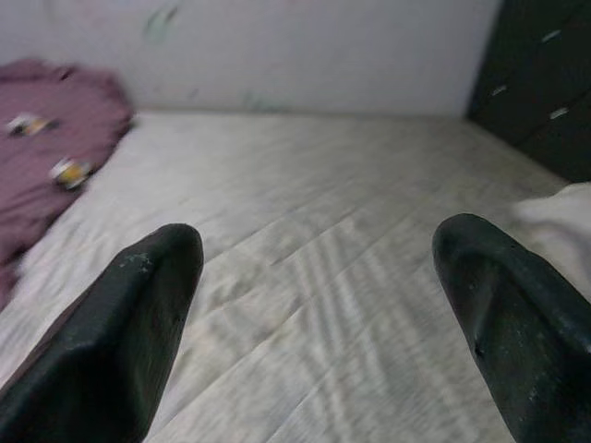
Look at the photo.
what is distance of the spot at pixel [558, 298] to the camera
Measure in centimeters.
Answer:
Roughly 6.2 cm.
Compute the depth of the spot at pixel [223, 197] in camera coordinates. Measure in centimeters.
Answer:
Close to 83.1 cm.
camera to the spot at pixel [75, 120] distance pls
Measure in centimeters.
Answer:
Approximately 102.4 cm.
From the spot at pixel [534, 340], how far is the spot at pixel [295, 424] (centimeters)?
Answer:
About 41.7 cm.
